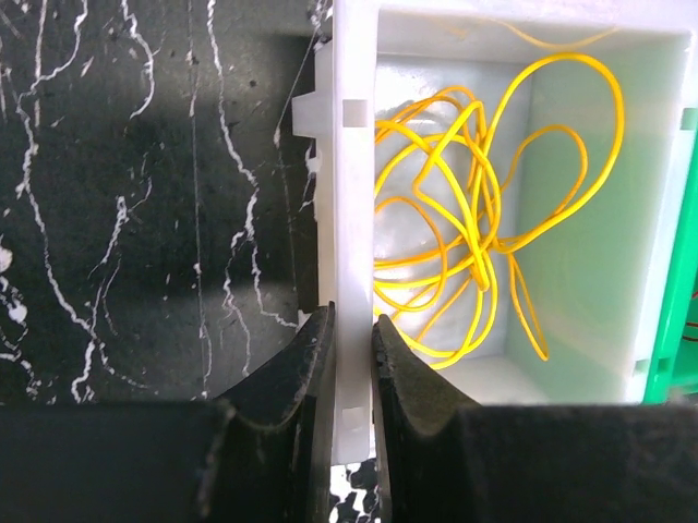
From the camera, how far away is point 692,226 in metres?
0.160

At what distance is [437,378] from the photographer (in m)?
0.092

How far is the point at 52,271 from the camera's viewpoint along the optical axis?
0.603 feet

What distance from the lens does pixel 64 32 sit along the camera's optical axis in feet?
0.540

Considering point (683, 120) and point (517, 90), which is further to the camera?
point (517, 90)

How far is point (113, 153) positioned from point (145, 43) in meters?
0.042

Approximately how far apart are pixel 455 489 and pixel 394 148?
7.15 inches

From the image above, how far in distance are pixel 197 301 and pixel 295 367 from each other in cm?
11.7

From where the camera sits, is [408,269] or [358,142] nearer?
[358,142]

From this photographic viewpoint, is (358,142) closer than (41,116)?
Yes

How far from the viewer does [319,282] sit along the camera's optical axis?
21.4cm

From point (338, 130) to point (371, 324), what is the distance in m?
0.055

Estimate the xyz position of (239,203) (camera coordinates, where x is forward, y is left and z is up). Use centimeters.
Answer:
(19.6, 4.5, 2.4)

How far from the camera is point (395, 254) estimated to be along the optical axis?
8.62 inches

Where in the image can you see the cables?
(452,218)

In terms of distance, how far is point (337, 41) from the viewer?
11.7 cm

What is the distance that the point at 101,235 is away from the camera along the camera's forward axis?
7.29 inches

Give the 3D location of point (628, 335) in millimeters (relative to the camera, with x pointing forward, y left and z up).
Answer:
(171, -104, -27)

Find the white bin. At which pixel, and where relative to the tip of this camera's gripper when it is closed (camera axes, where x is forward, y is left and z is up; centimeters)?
(347, 163), offset (-2.5, 0.2, 4.5)
